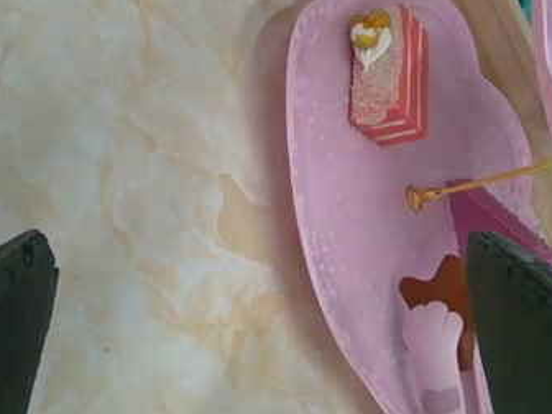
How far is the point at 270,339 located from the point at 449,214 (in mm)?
170

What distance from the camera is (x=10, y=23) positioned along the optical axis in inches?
8.46

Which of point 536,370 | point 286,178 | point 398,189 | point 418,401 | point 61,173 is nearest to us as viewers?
point 536,370

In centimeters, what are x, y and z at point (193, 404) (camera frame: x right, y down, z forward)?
(-2.9, 6.8, 25.1)

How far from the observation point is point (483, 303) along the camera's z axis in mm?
131

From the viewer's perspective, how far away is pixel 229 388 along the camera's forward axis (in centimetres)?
26.5

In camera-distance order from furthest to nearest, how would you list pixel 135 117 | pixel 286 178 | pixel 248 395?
pixel 286 178, pixel 248 395, pixel 135 117

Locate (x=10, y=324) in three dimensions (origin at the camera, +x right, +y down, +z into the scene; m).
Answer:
(-0.043, 0.019, 0.116)

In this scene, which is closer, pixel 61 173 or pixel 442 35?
pixel 61 173

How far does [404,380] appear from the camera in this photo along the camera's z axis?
0.338 metres

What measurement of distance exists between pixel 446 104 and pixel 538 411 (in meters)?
0.329

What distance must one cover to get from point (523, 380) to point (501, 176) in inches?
11.31

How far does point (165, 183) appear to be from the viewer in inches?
10.07

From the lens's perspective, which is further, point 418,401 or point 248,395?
point 418,401

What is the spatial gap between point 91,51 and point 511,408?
17.9 centimetres

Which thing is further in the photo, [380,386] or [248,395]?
[380,386]

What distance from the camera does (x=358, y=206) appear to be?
34.4 cm

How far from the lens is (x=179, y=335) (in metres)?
0.251

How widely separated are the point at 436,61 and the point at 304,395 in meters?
0.213

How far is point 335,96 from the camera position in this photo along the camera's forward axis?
342mm

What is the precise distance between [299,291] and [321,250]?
0.020 m

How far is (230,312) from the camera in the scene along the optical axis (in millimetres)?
271

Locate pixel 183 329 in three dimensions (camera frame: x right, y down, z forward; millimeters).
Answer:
(-33, 42, 252)
